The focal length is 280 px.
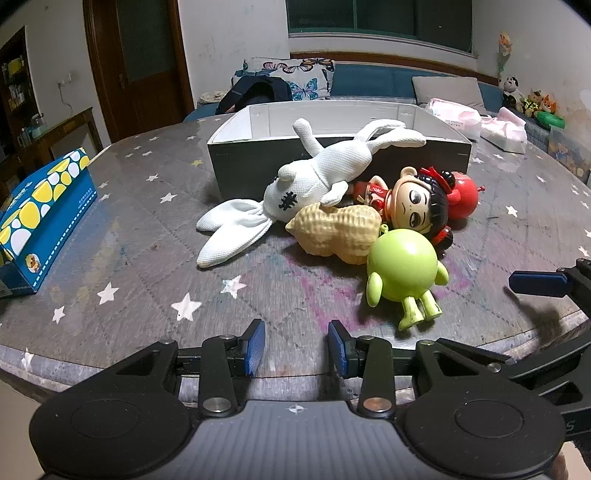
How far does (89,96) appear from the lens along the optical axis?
1.555 meters

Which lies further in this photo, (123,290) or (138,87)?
(138,87)

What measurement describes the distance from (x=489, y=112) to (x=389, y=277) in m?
2.504

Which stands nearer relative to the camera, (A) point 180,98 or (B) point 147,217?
(B) point 147,217

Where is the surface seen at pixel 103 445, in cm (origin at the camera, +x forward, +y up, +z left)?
(3.6, -3.8, 4.0)

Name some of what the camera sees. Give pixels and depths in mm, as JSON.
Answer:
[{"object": "white plush rabbit", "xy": [314, 177], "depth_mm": 224}, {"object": "black-haired doll", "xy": [417, 203], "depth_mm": 201}, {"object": "peanut toy", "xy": [340, 233], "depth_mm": 197}, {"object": "star-patterned tablecloth", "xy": [155, 266], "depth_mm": 234}, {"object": "open cardboard box", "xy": [392, 155], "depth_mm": 250}, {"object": "red round toy", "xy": [465, 192], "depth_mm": 222}]

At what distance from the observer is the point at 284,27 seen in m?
1.487

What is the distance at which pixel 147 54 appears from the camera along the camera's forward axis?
1.586 metres

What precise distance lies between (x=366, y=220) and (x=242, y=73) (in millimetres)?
1913

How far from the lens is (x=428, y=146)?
23.9 cm

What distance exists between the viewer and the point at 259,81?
1164mm

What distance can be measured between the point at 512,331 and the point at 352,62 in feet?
7.307

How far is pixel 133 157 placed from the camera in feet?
1.592

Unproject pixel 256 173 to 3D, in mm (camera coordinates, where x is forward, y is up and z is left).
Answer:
(273, 90, 43)

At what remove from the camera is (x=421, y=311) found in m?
0.169

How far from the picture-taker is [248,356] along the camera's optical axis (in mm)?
107

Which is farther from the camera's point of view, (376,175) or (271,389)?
(376,175)

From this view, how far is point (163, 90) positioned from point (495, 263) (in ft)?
8.406
